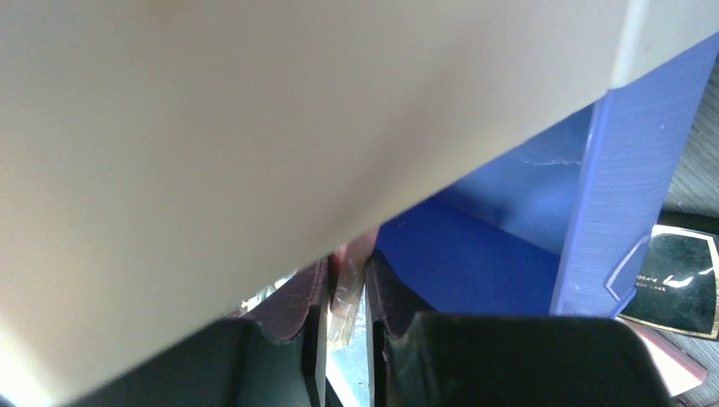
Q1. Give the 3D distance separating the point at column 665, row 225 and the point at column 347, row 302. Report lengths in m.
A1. 0.17 m.

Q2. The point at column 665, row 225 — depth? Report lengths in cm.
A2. 19 cm.

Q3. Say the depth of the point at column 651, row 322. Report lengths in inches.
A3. 8 in.

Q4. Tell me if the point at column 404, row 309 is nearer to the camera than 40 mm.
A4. Nope.

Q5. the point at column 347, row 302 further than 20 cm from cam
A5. Nope.

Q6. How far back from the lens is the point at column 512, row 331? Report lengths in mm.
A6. 33 mm.

